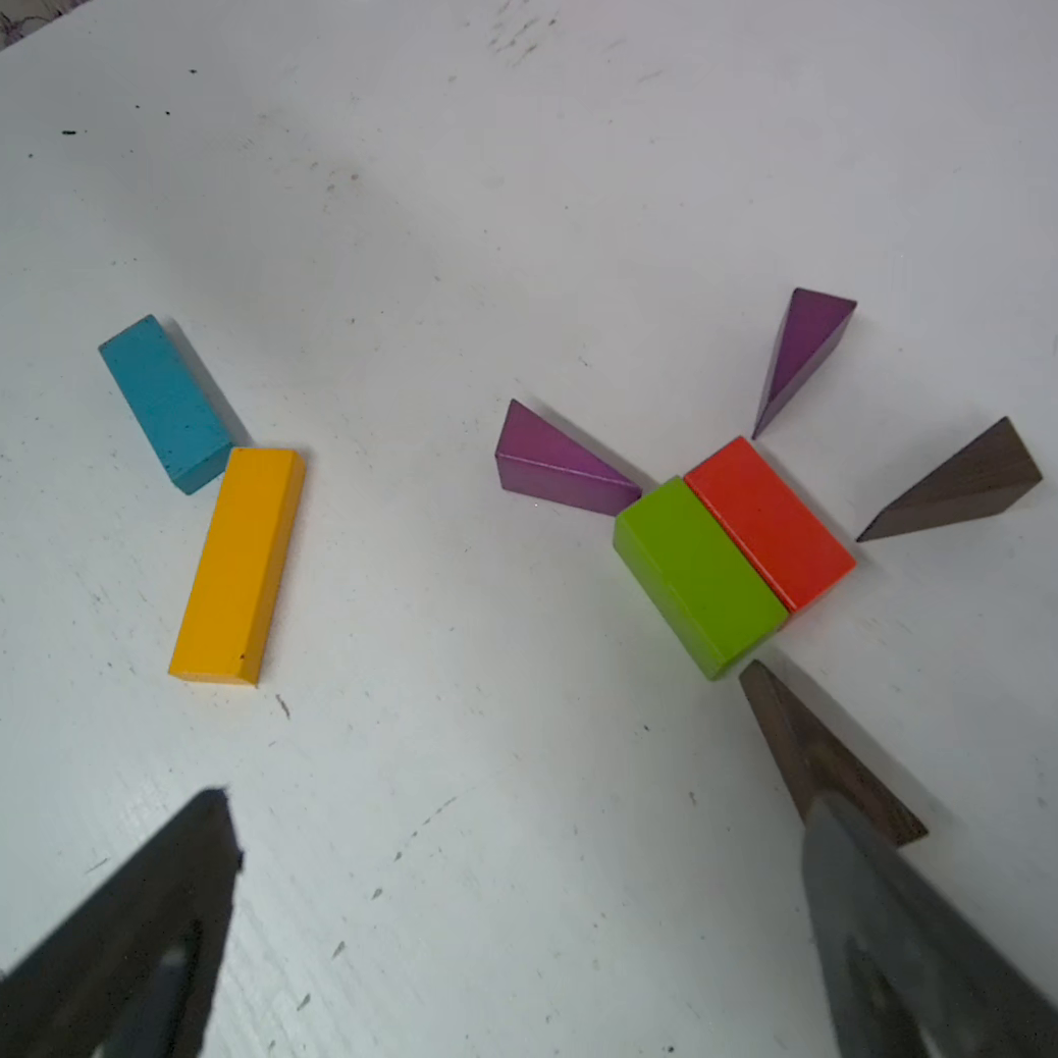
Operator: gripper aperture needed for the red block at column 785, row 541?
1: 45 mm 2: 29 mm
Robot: 2
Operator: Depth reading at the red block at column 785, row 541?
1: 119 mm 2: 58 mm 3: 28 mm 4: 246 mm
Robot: 4
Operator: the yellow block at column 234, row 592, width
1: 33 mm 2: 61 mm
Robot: 1
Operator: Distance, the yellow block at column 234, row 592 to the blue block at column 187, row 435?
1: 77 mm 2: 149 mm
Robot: 1
